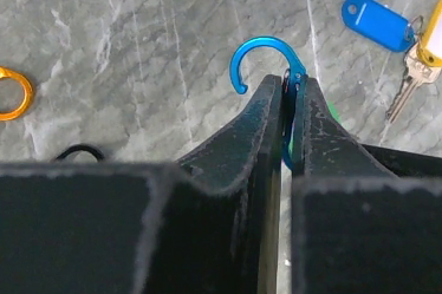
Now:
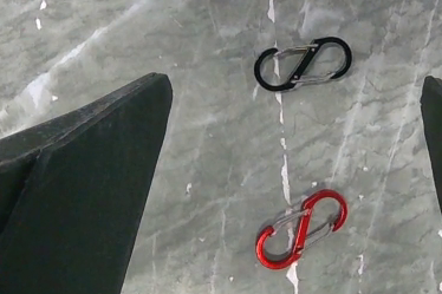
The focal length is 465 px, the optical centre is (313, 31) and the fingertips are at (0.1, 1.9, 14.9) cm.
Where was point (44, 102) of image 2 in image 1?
out of view
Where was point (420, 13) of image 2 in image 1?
[164, 68]
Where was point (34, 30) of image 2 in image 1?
out of view
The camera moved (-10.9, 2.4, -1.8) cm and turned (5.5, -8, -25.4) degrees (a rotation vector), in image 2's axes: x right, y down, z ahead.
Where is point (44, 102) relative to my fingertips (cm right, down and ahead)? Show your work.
Match in image 1: out of view, so can't triangulate
Depth ≈ 21.3 cm
Right of the camera ≈ -12.5 cm
Down from the camera ≈ 3.3 cm
Offset = (right, down, depth) - fingertips = (-12.5, 3.3, 21.3) - (0.1, 1.9, 14.9) = (-12.6, 1.4, 6.4) cm
Would the fingertips close on that exact spot? no
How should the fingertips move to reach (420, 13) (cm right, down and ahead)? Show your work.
Match in image 1: (164, 68)
Lens distortion: small
With the camera's turn undone = (164, 68) rotated by (-5.5, 8, 25.4) degrees = (219, 58)
Parallax in x = 219 - 420 = -201 px
Pixels from centre = 219 - 313 = -94 px
Depth = (focal length × move right - pixels from centre × move ahead) / parallax = (465 × (-10.9) - (-94) × (-1.8)) / (-201) = (-5068.5 - 169.2) / (-201) = -5237.7 / (-201) = 26.1 cm
Right of the camera = (x - centre x) × depth / focal length = (420 - 313) × 26.1 / 465 = 6.0 cm
Down from the camera = (y - centre y) × depth / focal length = (13 - 31) × 26.1 / 465 = -1.0 cm
Offset = (right, down, depth) - fingertips = (6.0, -1.0, 26.1) - (0.1, 1.9, 14.9) = (5.9, -2.9, 11.2) cm
Would the fingertips close on that exact spot? no
